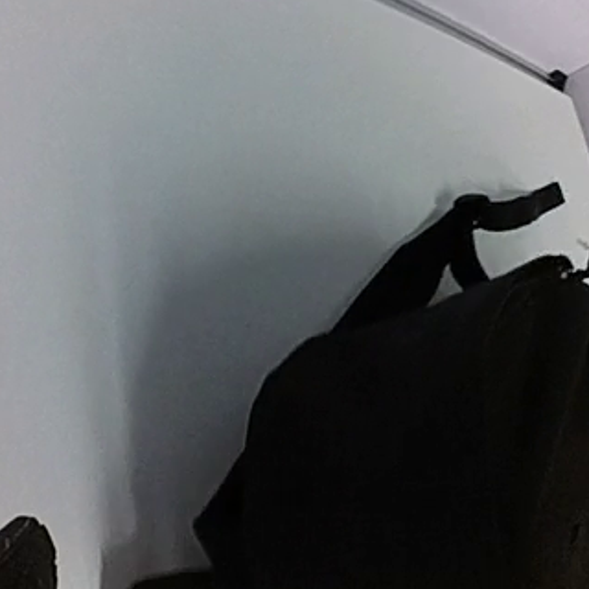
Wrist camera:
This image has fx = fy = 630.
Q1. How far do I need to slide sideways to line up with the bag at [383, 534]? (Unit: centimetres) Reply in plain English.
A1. 2.5 cm to the right or so.

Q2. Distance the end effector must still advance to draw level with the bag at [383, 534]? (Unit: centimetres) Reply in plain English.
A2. About 8.9 cm along the axis.

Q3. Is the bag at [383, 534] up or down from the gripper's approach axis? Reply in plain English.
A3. Move down.

